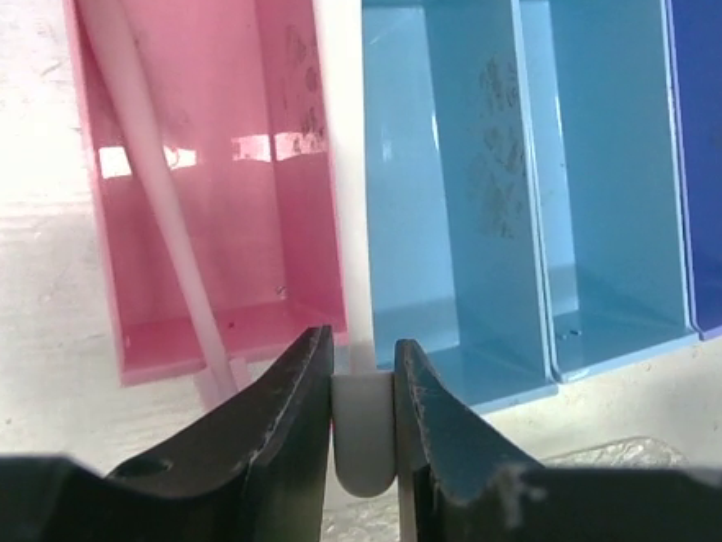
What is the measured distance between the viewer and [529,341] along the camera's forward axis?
0.825 ft

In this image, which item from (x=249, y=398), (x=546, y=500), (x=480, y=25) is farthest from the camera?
(x=480, y=25)

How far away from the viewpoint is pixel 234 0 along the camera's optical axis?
25.7cm

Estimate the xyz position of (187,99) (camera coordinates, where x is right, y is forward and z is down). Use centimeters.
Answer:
(-6.8, 25.4, -6.7)

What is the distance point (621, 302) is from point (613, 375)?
0.069 meters

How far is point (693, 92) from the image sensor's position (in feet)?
1.081

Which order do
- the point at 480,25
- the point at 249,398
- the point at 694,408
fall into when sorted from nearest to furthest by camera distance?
the point at 249,398
the point at 480,25
the point at 694,408

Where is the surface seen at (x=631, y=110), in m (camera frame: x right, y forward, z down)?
(0.119, 0.279, -0.071)

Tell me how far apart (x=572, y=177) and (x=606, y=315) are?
0.071 metres

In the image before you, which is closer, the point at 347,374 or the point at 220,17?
the point at 347,374

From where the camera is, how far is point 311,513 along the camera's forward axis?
102mm

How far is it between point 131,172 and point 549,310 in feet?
0.553

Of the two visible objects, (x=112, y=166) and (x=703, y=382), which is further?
(x=703, y=382)

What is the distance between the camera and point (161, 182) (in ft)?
0.605

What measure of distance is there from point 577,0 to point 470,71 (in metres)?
0.079

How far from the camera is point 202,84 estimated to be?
255 millimetres

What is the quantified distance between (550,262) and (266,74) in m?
0.168

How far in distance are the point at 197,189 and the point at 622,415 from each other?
0.263 m

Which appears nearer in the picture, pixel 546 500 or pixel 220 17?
pixel 546 500

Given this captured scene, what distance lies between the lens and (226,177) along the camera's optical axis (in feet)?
0.859

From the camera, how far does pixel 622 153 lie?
289 millimetres

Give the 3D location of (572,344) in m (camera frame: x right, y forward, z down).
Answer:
(0.093, 0.280, 0.032)

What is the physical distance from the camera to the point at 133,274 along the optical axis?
0.254m
